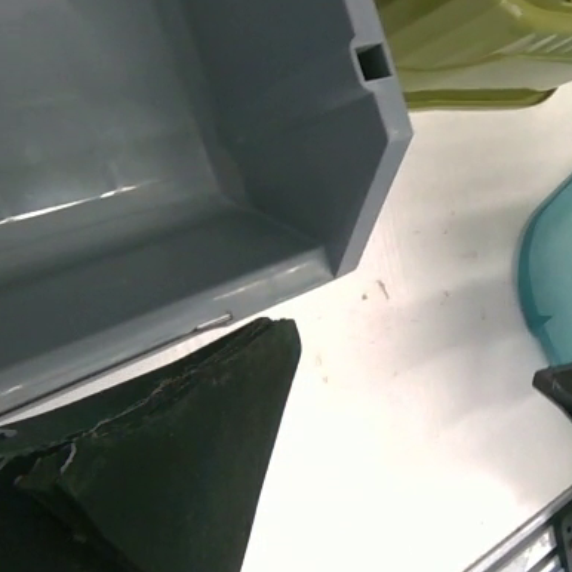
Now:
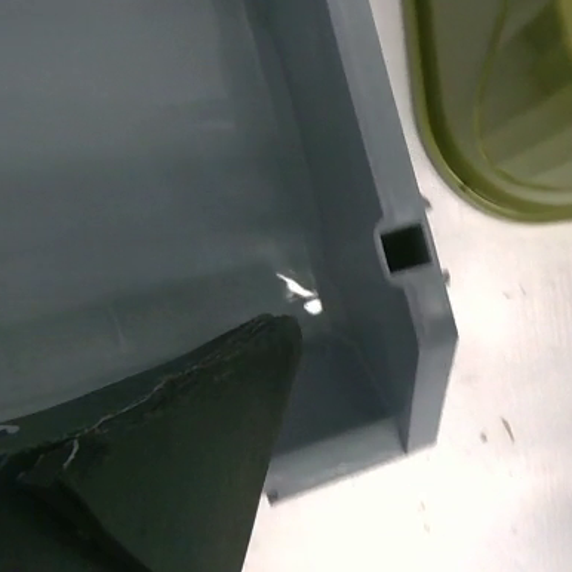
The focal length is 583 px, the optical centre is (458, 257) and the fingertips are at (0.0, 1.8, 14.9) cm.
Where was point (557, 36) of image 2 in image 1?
out of view
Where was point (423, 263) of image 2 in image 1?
[385, 76]
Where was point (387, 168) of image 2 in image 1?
out of view
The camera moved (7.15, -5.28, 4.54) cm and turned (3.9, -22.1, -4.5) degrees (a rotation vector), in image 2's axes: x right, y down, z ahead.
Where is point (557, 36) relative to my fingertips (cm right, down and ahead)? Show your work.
Same point in image 1: out of view, so can't triangulate
Estimated depth: about 22.0 cm
Right of the camera = (x - centre x) * depth / focal length = (557 - 458) * 22.0 / 583 = 3.7 cm
Down from the camera = (y - centre y) * depth / focal length = (36 - 257) * 22.0 / 583 = -8.3 cm
From the fingertips = (right, down, depth) - fingertips = (3.7, -8.3, 22.0) - (0.0, 1.8, 14.9) = (3.7, -10.1, 7.1) cm
Between the fingers? no
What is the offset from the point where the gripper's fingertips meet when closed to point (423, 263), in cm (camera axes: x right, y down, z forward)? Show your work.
Same point in image 1: (385, 76)
Lens distortion: small
Corrected for the turn = (385, 76) rotated by (-3.9, 22.1, 4.5) degrees = (626, 118)
Disparity in x = 626 - 423 = 203 px
Pixels from centre = 626 - 458 = 168 px
Depth = (focal length * move right - pixels from centre * move ahead) / disparity = (583 * 7.15 - 168 * 4.54) / 203 = (4168.45 - 762.72) / 203 = 3405.73 / 203 = 16.8 cm
Right of the camera = (x - centre x) * depth / focal length = (423 - 458) * 16.8 / 583 = -1.0 cm
Down from the camera = (y - centre y) * depth / focal length = (263 - 257) * 16.8 / 583 = 0.2 cm
From the fingertips = (right, down, depth) - fingertips = (-1.0, 0.2, 16.8) - (0.0, 1.8, 14.9) = (-1.0, -1.6, 1.9) cm
Between the fingers? no
